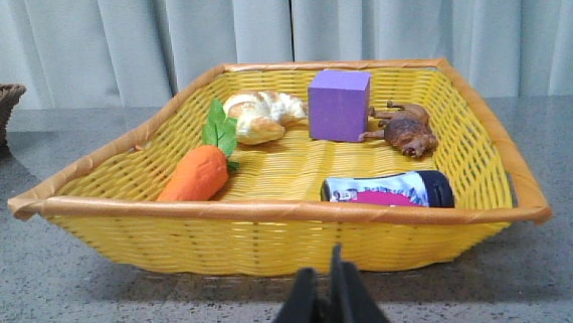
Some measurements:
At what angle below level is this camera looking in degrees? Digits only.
20
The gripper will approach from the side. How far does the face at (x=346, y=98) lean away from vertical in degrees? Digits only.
8
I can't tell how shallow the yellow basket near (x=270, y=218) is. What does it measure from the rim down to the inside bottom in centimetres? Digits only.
7
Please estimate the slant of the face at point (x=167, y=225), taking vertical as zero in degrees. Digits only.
30
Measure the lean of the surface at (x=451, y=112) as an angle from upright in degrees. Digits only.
24
